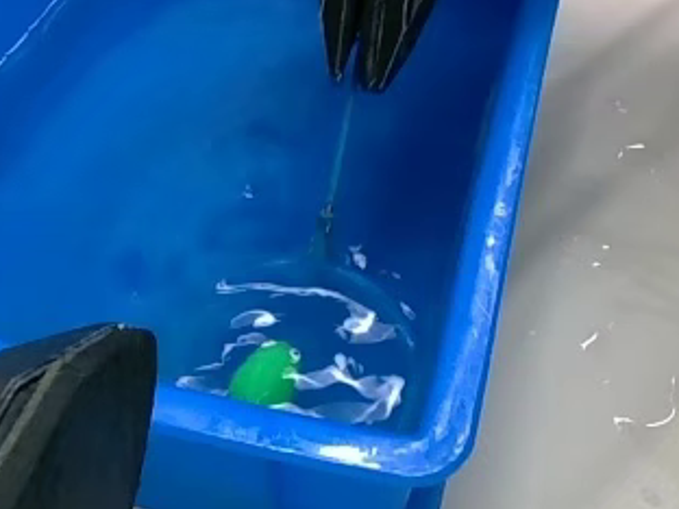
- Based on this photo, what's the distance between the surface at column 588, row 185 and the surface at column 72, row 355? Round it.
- Around 0.27 m.
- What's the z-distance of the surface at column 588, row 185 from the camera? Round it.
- Around 0.32 m.
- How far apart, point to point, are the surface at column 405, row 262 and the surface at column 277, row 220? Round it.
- Around 0.04 m.
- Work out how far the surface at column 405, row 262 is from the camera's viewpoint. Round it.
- Around 0.27 m.
